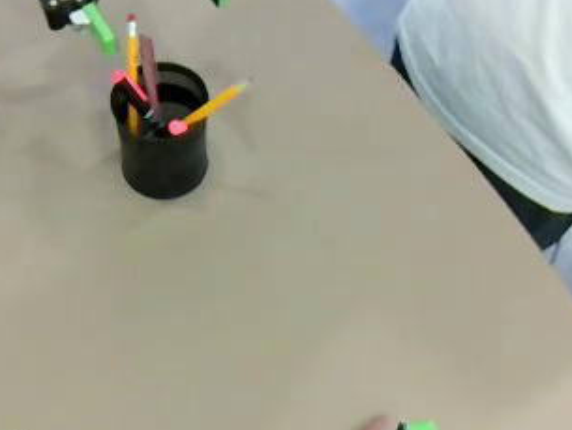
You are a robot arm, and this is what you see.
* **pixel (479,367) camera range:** 576 millimeters
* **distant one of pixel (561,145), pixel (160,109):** Pixel (561,145)
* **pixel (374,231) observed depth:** 628 millimeters
